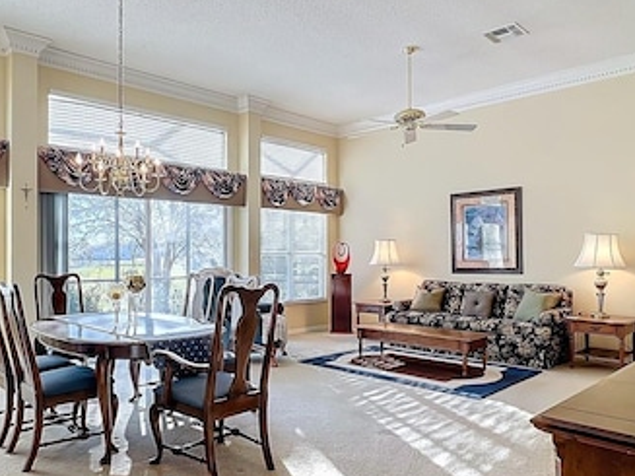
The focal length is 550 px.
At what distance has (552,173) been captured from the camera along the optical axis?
6775 millimetres

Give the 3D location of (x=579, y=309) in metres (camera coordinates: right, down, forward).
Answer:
(2.94, 0.83, 6.54)

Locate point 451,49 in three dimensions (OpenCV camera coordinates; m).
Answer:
(1.30, -1.86, 5.70)

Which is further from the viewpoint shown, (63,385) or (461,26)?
(461,26)

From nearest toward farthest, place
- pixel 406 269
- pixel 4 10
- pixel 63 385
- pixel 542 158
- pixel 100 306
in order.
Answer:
pixel 63 385, pixel 4 10, pixel 100 306, pixel 542 158, pixel 406 269

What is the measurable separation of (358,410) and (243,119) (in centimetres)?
444

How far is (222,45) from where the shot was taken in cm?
542

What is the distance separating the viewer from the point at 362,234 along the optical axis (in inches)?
338

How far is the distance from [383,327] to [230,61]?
3339 mm

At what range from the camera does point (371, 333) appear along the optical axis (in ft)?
20.4

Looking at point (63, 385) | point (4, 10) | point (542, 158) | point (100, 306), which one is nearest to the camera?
point (63, 385)

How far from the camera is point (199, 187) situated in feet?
21.8

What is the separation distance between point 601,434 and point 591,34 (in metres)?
5.11

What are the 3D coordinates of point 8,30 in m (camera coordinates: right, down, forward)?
(-2.85, -1.90, 4.90)

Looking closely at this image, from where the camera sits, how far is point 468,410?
14.3 feet

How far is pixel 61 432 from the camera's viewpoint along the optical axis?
3.68 metres

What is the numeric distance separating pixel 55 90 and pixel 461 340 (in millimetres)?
4785

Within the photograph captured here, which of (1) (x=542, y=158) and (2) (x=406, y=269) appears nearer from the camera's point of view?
(1) (x=542, y=158)

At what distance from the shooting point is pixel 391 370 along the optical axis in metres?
5.75

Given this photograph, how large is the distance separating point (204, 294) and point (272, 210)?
3.17 metres

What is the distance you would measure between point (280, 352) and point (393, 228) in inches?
111

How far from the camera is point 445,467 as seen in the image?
3.22 m
